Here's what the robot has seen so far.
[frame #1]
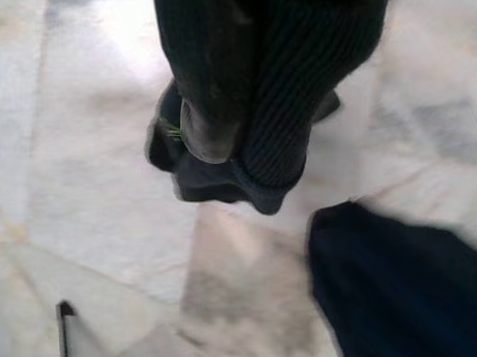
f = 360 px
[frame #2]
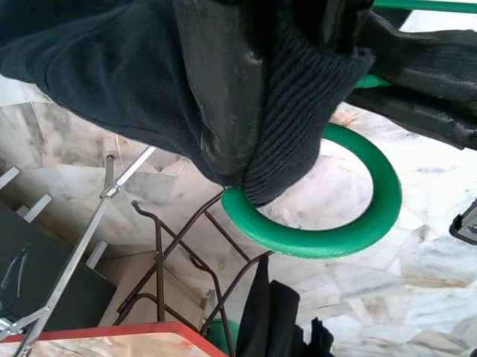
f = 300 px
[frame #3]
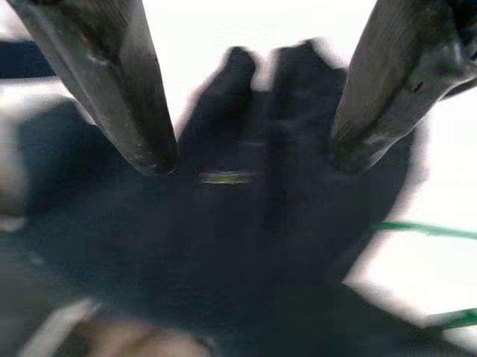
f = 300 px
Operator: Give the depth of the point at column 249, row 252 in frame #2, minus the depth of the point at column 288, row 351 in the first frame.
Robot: 26.8 inches
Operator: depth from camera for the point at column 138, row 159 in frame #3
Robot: 3.3 inches
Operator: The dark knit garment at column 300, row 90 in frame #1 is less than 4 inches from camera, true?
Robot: yep
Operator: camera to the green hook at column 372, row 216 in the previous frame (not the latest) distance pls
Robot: 2.8 inches
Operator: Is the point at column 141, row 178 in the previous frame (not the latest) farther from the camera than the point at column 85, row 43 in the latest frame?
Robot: yep
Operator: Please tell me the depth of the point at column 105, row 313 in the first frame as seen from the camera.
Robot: 26.3 inches
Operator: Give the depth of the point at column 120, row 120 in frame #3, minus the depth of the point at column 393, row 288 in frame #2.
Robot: -53.6 inches
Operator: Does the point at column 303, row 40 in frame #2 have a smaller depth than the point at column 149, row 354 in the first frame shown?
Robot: yep
